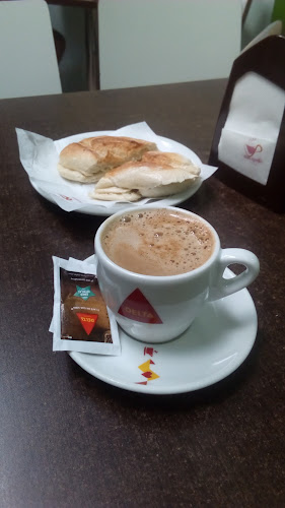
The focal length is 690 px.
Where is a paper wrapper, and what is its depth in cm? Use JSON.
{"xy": [79, 193], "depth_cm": 70.7}
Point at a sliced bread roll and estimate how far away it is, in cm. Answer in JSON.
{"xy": [147, 178], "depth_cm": 67.3}
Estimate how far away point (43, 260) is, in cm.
60.4
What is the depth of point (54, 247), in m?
0.62
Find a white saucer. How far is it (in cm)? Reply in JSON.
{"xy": [185, 352], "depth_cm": 49.7}
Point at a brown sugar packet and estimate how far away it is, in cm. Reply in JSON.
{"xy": [81, 311], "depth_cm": 51.8}
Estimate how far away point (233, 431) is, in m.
0.46
